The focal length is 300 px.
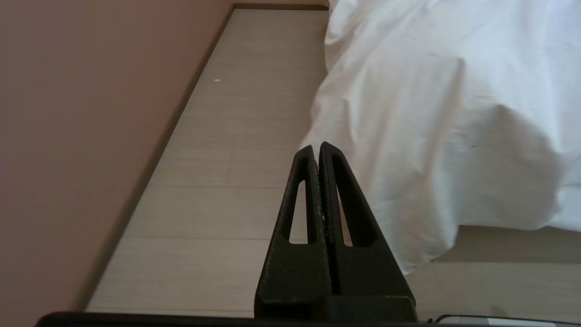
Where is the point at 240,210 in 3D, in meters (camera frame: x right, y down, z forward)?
(-0.164, 0.134, 0.905)

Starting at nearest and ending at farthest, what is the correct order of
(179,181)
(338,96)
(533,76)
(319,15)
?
1. (533,76)
2. (338,96)
3. (179,181)
4. (319,15)

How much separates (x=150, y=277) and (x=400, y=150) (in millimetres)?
686

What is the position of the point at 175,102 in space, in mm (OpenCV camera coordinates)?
(-480, -264, 1195)

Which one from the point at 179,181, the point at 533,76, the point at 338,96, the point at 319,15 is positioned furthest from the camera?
the point at 319,15

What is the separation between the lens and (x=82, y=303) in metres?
0.677

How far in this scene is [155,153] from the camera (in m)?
1.024

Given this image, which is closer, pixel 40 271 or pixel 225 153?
pixel 40 271

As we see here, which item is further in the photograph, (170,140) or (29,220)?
(170,140)

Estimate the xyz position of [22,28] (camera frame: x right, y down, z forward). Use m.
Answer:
(-0.488, -0.249, 0.522)

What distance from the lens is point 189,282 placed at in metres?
0.743

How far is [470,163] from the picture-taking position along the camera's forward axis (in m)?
0.412

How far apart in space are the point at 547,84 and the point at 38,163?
32.62 inches

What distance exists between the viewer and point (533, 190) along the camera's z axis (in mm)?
376

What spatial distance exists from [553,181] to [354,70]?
0.306 metres

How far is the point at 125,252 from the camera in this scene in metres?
0.793

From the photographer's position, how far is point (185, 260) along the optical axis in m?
0.783

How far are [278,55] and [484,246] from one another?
1386mm

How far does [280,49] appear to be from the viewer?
1735 millimetres

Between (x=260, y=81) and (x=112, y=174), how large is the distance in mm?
872

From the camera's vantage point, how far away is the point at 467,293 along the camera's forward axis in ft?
2.404

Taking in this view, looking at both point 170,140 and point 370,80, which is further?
point 170,140

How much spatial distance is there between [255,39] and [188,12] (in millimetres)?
565
